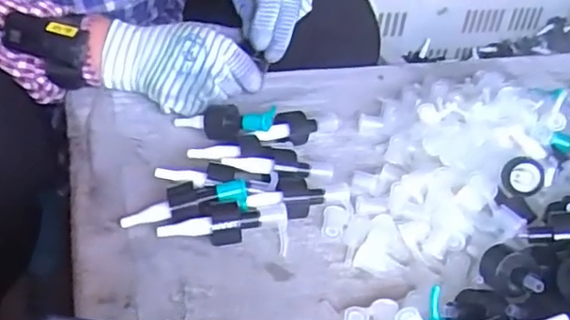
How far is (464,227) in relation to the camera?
0.455m

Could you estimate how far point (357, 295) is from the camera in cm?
41.2

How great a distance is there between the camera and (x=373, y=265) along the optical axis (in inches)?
17.13

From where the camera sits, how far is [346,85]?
628 millimetres

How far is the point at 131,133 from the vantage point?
53.6 centimetres

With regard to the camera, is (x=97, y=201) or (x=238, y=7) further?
(x=238, y=7)

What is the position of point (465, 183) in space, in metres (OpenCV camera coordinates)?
(0.135, 0.018, 0.469)

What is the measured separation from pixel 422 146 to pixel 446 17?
0.663m

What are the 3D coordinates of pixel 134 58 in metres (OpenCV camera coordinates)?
(-0.135, -0.091, 0.563)

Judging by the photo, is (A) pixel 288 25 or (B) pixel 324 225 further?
(A) pixel 288 25

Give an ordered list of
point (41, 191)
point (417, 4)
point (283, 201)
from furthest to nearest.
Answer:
point (417, 4)
point (41, 191)
point (283, 201)

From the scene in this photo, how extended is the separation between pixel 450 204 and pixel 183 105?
0.783ft

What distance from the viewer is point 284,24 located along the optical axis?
531 millimetres

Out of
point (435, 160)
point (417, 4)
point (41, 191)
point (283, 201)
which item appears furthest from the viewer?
point (417, 4)

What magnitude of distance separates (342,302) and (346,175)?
0.419ft

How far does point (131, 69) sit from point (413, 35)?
26.87 inches

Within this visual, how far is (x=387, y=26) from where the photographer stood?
1.085m

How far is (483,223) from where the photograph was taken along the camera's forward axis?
45.2cm

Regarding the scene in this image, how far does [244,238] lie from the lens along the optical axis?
1.444 ft

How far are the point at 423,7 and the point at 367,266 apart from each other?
75.2cm

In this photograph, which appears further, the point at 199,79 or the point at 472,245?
the point at 199,79

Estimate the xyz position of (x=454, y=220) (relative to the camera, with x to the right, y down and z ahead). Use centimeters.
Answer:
(12.4, 4.4, 45.8)

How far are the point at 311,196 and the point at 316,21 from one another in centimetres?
33.4
